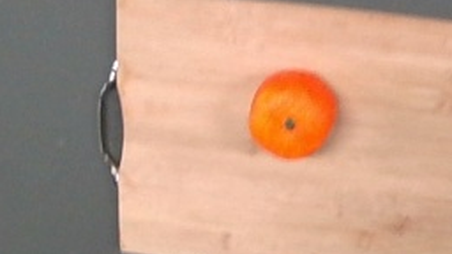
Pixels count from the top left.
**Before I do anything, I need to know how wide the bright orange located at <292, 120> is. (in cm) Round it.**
Around 6cm across.

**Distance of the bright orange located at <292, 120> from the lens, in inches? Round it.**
Its depth is about 20in.

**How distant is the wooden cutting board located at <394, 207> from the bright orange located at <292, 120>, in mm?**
Just about 134mm.

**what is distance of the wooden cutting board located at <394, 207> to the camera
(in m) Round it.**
About 0.59m from the camera.

